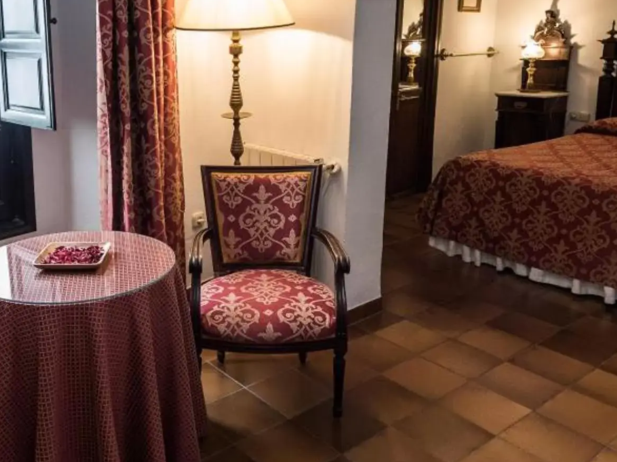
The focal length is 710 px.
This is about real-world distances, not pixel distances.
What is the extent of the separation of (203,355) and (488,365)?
47.3 inches

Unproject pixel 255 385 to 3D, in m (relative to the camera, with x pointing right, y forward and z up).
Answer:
(-0.21, 2.74, -0.60)

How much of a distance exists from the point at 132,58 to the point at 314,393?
157cm

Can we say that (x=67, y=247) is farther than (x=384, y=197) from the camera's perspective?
No

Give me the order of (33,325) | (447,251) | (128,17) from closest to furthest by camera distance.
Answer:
1. (33,325)
2. (128,17)
3. (447,251)

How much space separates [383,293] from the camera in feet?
12.3

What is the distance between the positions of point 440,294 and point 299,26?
1573 millimetres

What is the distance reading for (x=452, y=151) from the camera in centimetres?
629

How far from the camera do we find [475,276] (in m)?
4.08

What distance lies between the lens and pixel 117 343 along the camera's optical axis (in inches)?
72.1

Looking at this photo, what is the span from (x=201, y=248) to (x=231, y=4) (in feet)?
3.47

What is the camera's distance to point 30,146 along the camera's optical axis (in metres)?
3.69

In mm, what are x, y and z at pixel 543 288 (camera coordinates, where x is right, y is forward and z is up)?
(1277, 3934, -312)

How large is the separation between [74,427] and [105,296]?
36 cm

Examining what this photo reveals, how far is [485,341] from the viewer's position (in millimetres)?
3229

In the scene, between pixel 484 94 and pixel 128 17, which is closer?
pixel 128 17

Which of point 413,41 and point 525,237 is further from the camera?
point 413,41

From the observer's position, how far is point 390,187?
19.0ft

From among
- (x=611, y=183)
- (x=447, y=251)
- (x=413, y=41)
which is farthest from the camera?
(x=413, y=41)

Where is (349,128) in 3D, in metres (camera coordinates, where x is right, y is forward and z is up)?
(0.17, 3.08, 0.45)

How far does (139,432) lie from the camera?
1.95 metres

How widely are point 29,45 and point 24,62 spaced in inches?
4.1

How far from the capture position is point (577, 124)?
6086 millimetres
